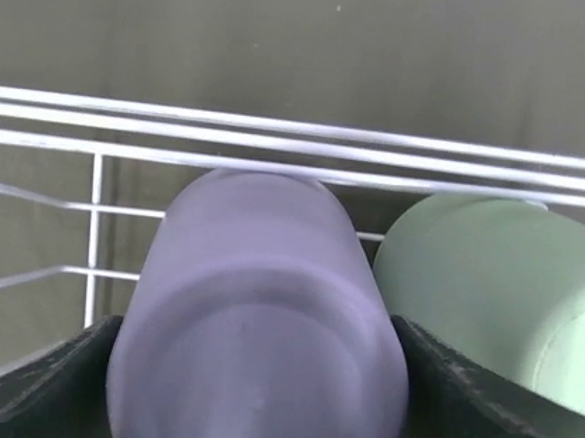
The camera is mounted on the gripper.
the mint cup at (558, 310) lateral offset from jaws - Right: 0.073 metres
